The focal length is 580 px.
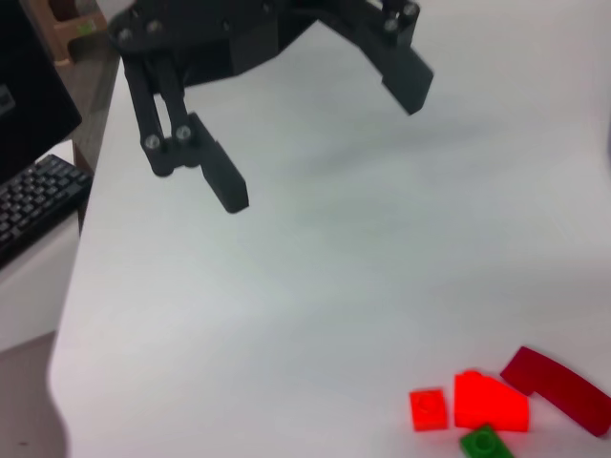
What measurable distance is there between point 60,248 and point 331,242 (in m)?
0.503

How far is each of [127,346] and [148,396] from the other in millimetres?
40

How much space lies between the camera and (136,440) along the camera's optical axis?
30.3cm

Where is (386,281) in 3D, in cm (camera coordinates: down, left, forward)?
(2.8, -4.3, 33.0)

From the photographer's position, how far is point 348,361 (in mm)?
303

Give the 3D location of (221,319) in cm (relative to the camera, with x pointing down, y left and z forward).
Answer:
(5.1, 5.3, 34.2)

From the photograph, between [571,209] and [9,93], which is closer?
[571,209]

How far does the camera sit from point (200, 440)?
29.4 cm

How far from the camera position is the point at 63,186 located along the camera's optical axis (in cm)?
78.5

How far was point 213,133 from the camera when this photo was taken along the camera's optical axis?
1.523 feet

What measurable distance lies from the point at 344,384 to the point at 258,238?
0.399ft

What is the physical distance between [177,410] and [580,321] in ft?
0.693

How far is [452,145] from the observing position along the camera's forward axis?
1.270 ft

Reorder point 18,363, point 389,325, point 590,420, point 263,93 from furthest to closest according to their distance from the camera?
1. point 18,363
2. point 263,93
3. point 389,325
4. point 590,420

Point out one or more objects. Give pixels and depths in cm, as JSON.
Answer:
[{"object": "blocks", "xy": [496, 402], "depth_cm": 25.8}]

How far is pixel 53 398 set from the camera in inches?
13.23

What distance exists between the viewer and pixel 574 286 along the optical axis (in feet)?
0.983

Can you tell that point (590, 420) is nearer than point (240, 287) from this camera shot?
Yes
